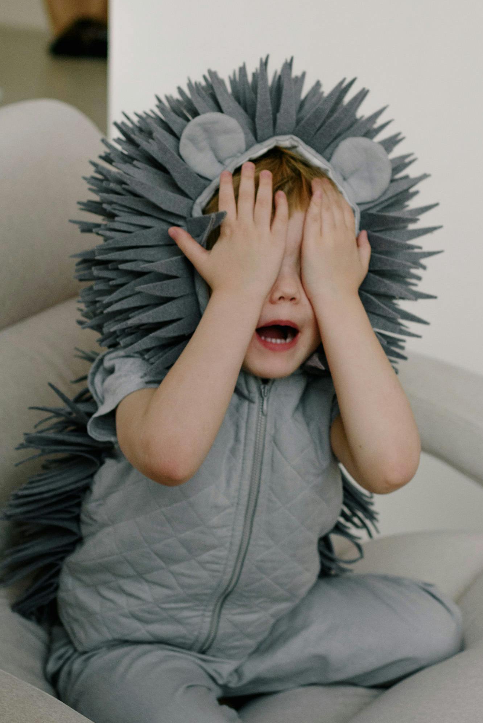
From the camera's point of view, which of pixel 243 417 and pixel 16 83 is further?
pixel 16 83

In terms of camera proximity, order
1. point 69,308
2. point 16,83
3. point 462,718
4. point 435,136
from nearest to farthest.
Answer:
1. point 462,718
2. point 69,308
3. point 435,136
4. point 16,83

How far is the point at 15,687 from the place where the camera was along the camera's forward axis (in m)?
0.87

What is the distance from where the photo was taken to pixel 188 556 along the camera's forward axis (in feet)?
3.73

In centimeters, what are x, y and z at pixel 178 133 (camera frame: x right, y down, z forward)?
(-6, -20, 110)

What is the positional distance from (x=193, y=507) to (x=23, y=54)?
234 inches

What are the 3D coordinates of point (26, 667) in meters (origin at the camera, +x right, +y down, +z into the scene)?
(-0.19, 0.28, 1.18)

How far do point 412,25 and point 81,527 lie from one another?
86cm

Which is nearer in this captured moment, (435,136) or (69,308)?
(69,308)

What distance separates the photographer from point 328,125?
3.66 ft

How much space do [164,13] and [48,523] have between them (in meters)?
0.92

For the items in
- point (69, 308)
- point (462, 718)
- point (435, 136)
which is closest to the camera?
point (462, 718)

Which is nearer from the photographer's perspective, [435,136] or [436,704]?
[436,704]

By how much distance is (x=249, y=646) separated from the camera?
119 centimetres

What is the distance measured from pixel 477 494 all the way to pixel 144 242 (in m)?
0.93

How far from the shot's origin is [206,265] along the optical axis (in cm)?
105

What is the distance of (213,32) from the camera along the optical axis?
1.83 meters

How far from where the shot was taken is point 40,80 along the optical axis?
589 cm

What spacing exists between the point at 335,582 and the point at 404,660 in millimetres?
112

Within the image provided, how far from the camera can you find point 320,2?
1740mm

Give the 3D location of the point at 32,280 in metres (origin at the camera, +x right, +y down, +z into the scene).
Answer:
(-0.22, -0.09, 1.36)

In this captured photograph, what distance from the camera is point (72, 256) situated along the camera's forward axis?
1.29m

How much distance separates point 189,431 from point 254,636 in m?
0.27
